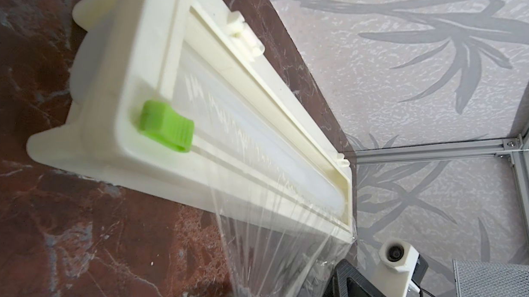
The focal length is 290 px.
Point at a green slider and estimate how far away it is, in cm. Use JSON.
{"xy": [163, 125], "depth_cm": 9.6}
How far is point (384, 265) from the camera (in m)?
0.332
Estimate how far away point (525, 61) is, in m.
0.493
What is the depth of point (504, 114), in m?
0.638
